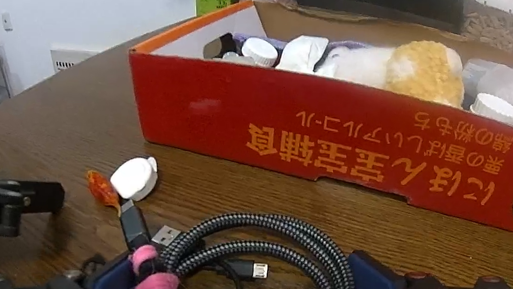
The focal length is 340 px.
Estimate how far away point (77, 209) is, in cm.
19.5
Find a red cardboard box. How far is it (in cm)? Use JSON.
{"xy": [453, 162], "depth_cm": 16.2}
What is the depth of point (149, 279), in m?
0.112
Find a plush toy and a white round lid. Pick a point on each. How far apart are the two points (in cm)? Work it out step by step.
Plush toy: pixel (425, 70), depth ≈ 19.3 cm
White round lid: pixel (135, 178), depth ≈ 19.8 cm
Difference across the image ≈ 19.5 cm
Depth difference = 19.8 − 19.3 = 0.5 cm
Straight-line distance = √(difference across the image² + depth difference²) = √(19.5² + 0.5²) = 19.5 cm
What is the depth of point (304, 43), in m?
0.250
